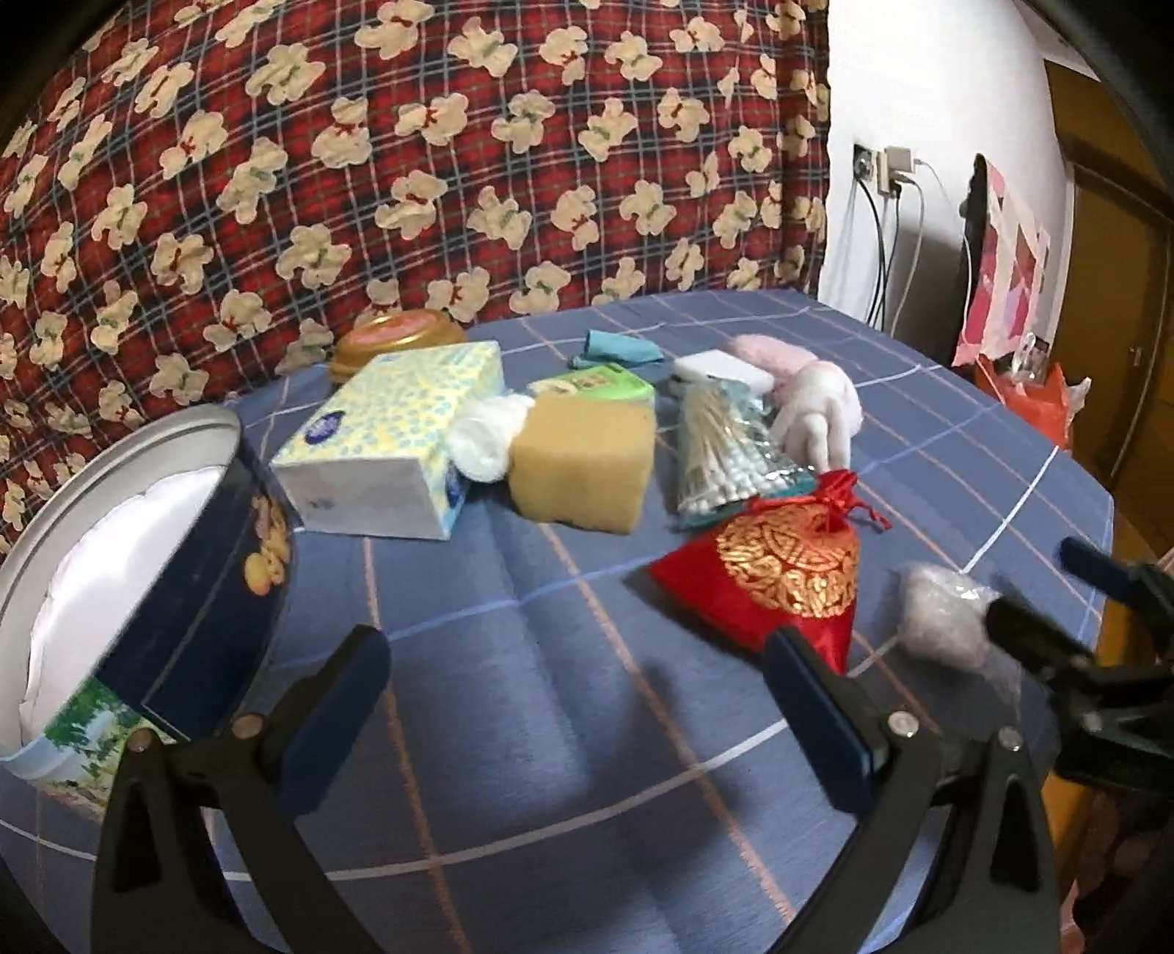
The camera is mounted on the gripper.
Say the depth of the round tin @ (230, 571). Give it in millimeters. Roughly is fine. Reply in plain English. Roughly 140mm from the viewpoint.
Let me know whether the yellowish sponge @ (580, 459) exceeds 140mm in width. No
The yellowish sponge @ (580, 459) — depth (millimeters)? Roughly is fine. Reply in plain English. Roughly 197mm.
